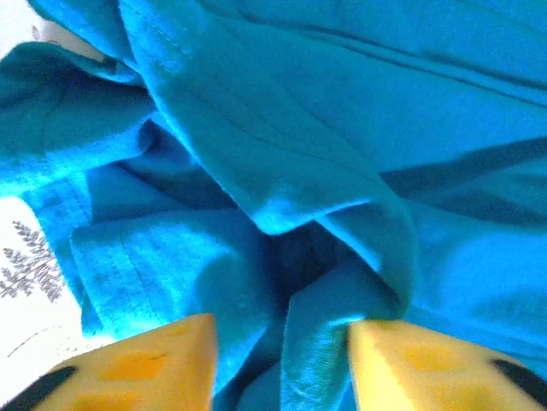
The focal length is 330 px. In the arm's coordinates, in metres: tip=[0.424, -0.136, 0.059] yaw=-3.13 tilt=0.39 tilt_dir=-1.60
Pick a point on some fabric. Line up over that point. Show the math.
Fabric: at (295, 170)
Going straight down, the gripper lands at: (282, 328)
Error right in the image ≈ 0.004 m
Error up in the image ≈ 0.044 m
Image right, in the arm's axes = (cos(yaw), sin(yaw)) = (cos(-3.13), sin(-3.13)) = (-1.000, -0.012)
Image up, in the arm's axes = (-sin(yaw), cos(yaw)) = (0.012, -1.000)
Move = error right · image right + error up · image up = 0.004 · (-1.000, -0.012) + 0.044 · (0.012, -1.000) = (-0.003, -0.044) m
New position = tip + move = (0.424, -0.136) + (-0.003, -0.044) = (0.421, -0.180) m
Distance to move = √((-0.003)² + (-0.044)²) = 0.044 m
Lined up already (within 0.02 m)? 0.044 ≥ 0.02, so no
